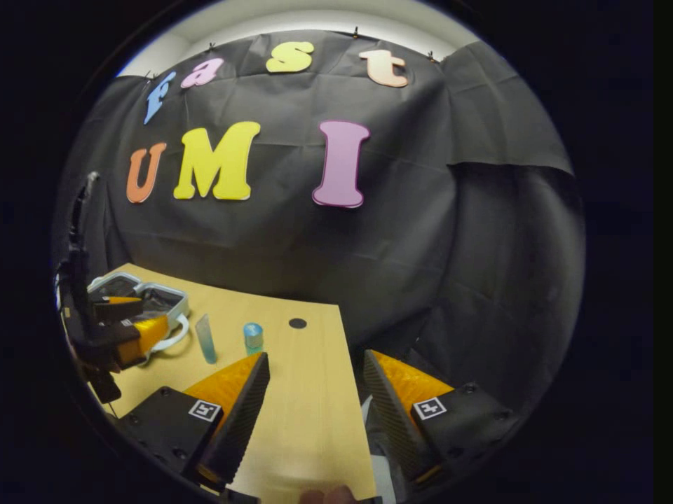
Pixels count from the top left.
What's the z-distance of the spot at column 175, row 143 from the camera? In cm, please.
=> Approx. 63.7 cm.
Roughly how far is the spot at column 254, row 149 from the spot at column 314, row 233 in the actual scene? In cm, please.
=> Approx. 39.7 cm.
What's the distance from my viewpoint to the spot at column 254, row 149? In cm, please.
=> Approx. 68.3 cm.
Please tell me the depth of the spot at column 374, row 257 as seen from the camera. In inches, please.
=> Approx. 32.1 in.
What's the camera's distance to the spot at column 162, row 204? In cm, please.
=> Approx. 69.4 cm.
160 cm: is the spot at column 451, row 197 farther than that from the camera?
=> No.
